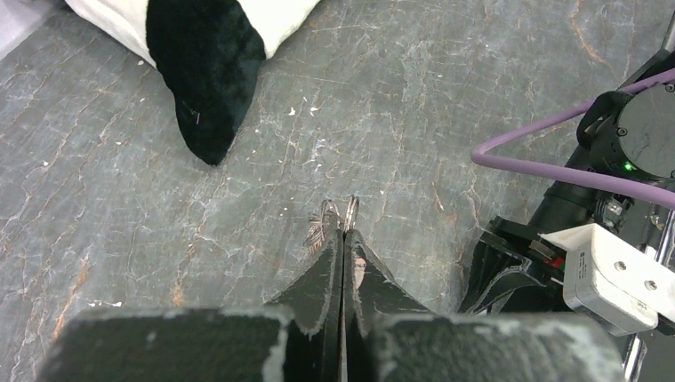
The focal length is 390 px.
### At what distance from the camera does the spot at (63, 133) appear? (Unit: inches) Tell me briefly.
The spot at (63, 133) sits about 17.4 inches away.

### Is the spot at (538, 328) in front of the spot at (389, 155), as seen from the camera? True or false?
True.

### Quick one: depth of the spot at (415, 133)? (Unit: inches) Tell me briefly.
17.1 inches.

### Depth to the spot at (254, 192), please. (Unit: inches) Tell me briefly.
I'd estimate 16.2 inches.

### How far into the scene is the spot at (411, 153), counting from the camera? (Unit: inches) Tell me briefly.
The depth is 16.8 inches.

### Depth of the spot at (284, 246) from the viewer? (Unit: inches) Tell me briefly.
Roughly 15.4 inches from the viewpoint.

